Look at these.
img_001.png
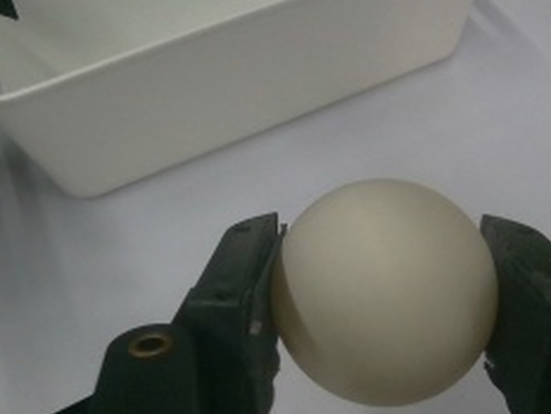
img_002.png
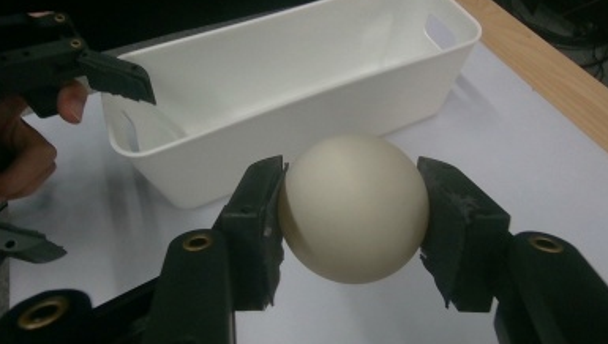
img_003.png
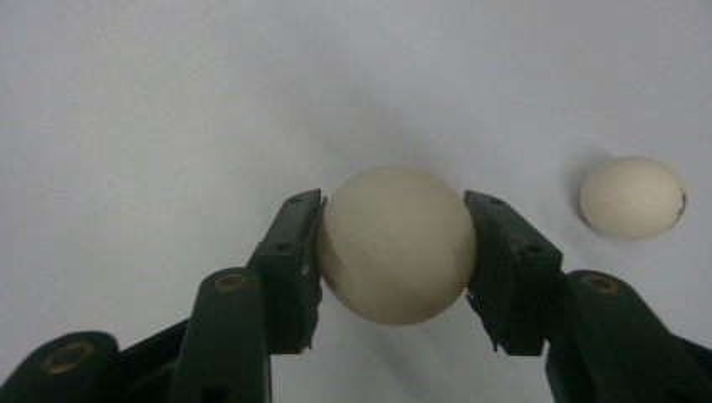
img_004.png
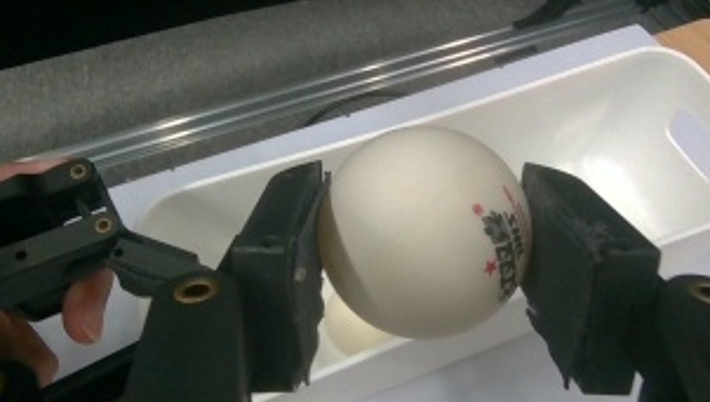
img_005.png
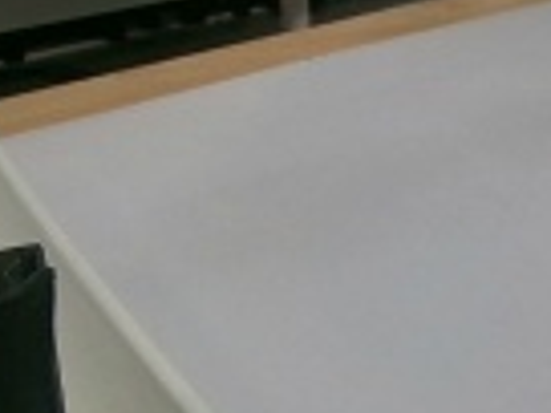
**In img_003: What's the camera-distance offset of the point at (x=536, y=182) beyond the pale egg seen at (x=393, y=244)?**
Depth difference is 126mm.

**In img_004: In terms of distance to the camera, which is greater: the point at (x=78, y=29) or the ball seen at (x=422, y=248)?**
I think the point at (x=78, y=29).

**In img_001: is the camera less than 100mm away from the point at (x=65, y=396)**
no

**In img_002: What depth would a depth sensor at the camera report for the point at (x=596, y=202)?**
Close to 279mm.

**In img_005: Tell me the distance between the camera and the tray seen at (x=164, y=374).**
Roughly 135mm.

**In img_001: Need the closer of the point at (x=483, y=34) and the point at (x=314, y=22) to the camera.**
Looks like the point at (x=314, y=22).

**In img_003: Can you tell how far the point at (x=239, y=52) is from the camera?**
Around 190mm.

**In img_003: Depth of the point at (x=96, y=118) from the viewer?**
Depth: 175mm.

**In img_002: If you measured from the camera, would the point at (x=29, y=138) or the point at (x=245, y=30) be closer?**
That would be the point at (x=29, y=138).

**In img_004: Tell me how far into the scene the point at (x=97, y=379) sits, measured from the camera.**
I'd say 67mm.

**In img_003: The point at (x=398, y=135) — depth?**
Estimated at 190mm.

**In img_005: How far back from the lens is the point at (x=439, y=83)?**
473mm or so.

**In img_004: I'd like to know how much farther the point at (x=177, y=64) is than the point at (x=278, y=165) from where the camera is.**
1077mm behind.

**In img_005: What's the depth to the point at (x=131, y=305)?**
About 318mm from the camera.

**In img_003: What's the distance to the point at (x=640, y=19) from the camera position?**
Depth: 223mm.

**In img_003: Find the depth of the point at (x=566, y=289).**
About 66mm from the camera.

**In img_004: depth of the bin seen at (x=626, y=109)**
It's roughly 285mm from the lens.

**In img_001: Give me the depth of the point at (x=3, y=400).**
Its depth is about 256mm.

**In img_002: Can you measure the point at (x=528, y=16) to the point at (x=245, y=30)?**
Approximately 1546mm.

